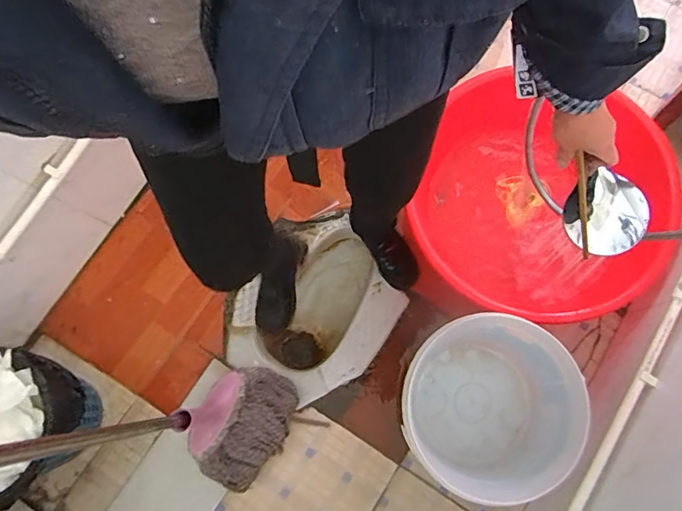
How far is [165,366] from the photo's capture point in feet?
3.727

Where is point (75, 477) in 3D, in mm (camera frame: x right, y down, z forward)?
(-570, 486, 1098)

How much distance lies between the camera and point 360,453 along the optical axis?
104.3cm

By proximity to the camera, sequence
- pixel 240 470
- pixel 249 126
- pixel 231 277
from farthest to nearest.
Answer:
pixel 240 470 → pixel 231 277 → pixel 249 126

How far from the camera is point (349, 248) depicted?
50.11 inches

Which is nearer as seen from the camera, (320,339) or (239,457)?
(239,457)

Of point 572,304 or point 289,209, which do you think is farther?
point 289,209

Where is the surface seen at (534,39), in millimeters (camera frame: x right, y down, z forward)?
(169, -188, 393)

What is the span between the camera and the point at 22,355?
97.5 cm

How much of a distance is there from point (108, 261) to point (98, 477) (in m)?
0.481

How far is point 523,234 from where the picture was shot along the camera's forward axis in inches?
44.44

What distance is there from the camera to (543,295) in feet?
3.529

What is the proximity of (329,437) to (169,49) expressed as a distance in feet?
3.217

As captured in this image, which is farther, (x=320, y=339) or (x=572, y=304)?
(x=320, y=339)

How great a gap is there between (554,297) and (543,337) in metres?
0.295

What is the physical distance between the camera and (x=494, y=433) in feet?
3.326

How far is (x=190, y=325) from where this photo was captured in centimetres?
115.5

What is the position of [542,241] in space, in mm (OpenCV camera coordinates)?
(498, -35, 1109)

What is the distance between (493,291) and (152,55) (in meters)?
0.976

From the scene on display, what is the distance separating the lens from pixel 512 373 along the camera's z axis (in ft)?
3.452

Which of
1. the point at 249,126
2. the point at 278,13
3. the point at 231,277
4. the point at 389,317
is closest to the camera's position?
the point at 278,13

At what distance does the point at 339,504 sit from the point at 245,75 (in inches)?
41.06

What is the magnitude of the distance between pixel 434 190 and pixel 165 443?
33.37 inches
